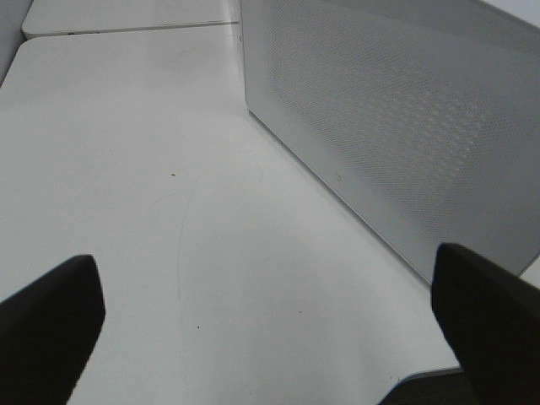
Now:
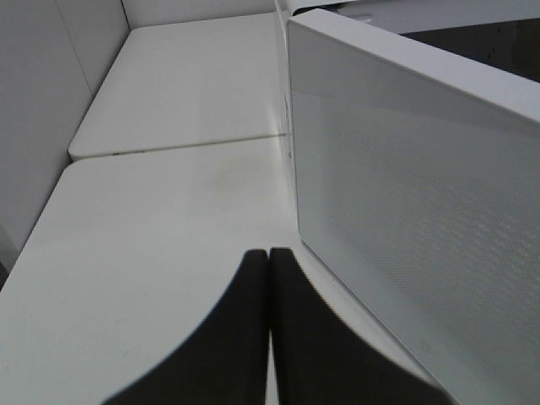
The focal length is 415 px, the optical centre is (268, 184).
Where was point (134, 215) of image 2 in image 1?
[94, 88]
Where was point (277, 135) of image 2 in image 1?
[230, 22]
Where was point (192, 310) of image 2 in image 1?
[153, 162]
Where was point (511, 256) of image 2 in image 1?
[394, 83]
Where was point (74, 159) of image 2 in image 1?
[28, 36]
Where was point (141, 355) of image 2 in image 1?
[109, 193]
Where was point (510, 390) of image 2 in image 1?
[392, 195]
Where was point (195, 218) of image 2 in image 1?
[152, 92]
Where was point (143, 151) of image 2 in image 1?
[98, 32]
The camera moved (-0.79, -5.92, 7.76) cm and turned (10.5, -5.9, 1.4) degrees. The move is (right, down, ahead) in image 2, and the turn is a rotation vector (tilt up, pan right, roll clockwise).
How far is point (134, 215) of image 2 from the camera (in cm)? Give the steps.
In image 1: (94, 88)
Lens distortion: small
With the camera's turn undone = (94, 88) rotated by (-10.5, 5.9, -1.4) degrees = (145, 171)
Shift in y = 171 − 215 = -44 px
Pixels from centre = 171 − 184 = -13 px
Depth = (focal length × move down − pixels from centre × move ahead) / shift = (415 × (-5.92) − (-13) × 7.76) / (-44) = (-2456.8 − (-100.88)) / (-44) = -2355.92 / (-44) = 53.5 cm
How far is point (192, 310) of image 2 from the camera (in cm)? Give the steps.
In image 1: (153, 162)
Lens distortion: small
With the camera's turn undone = (153, 162) rotated by (-10.5, 5.9, -1.4) degrees = (198, 240)
Shift in y = 240 − 310 = -70 px
Pixels from centre = 240 − 184 = 56 px
Depth = (focal length × move down − pixels from centre × move ahead) / shift = (415 × (-5.92) − 56 × 7.76) / (-70) = (-2456.8 − 434.56) / (-70) = -2891.36 / (-70) = 41.3 cm
